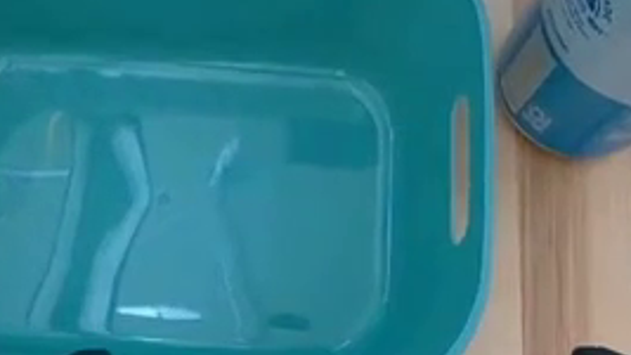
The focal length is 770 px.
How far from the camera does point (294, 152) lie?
0.300 metres

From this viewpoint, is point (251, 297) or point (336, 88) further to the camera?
point (336, 88)

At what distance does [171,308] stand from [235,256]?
31mm

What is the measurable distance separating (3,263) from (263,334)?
10.1cm

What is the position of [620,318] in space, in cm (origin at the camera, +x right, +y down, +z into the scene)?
(11.6, 5.4, 29.4)

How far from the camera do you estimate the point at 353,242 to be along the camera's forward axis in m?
0.291

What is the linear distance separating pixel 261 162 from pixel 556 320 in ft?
0.421

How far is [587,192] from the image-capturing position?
30.8 centimetres

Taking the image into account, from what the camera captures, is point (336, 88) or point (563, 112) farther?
point (336, 88)

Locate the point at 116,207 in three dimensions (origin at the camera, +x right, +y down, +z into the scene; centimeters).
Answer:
(-7.6, 1.2, 28.9)

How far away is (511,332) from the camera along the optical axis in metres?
0.289

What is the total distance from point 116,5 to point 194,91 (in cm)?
4.4

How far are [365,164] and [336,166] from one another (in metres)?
0.011

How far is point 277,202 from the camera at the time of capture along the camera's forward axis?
29.4 centimetres

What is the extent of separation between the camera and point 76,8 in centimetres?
28.2

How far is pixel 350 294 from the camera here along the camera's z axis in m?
0.285

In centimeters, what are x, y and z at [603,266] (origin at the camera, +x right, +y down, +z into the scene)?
(11.1, 3.5, 29.9)

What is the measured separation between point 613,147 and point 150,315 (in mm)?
185

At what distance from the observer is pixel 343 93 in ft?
1.010

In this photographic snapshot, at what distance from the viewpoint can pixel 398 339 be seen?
10.08 inches

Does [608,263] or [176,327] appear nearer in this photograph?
[176,327]
